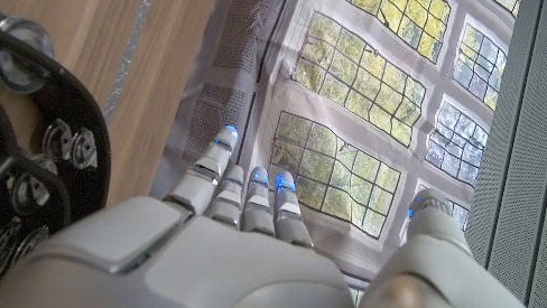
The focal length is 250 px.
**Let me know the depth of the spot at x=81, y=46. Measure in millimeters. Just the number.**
226

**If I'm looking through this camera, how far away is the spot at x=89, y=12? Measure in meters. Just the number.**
0.224

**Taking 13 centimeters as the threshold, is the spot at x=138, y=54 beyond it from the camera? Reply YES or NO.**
YES

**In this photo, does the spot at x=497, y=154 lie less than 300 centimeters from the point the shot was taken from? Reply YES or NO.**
YES

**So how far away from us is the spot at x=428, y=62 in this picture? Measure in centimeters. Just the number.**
64.1

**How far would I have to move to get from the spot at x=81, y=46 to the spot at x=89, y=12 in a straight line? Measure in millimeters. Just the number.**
26

